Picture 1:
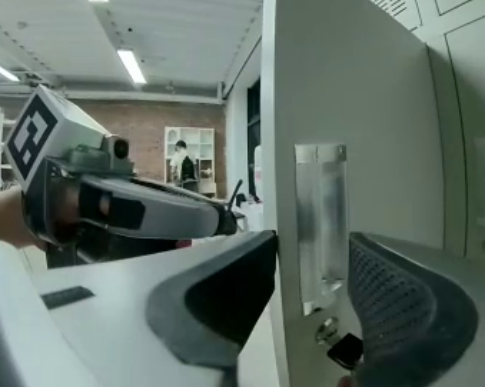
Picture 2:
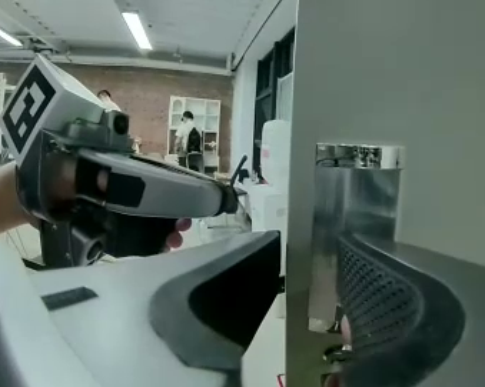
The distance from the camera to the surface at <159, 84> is 417 centimeters.
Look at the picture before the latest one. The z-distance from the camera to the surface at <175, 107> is 458 centimeters.
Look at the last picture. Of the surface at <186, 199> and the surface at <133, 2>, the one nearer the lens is the surface at <186, 199>.
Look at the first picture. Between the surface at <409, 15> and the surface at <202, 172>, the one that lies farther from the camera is the surface at <202, 172>.
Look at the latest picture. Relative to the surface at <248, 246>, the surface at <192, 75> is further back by 409 centimeters.
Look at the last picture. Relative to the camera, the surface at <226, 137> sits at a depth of 464 centimeters.
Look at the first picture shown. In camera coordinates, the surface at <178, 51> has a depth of 295 centimeters.
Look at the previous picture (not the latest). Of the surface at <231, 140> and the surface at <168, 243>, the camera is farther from the surface at <231, 140>.
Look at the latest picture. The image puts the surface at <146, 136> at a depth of 448 centimeters.
